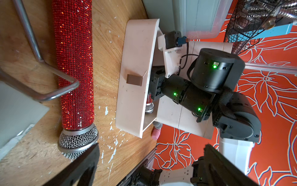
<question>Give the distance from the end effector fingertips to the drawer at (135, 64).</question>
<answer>0.184 metres</answer>
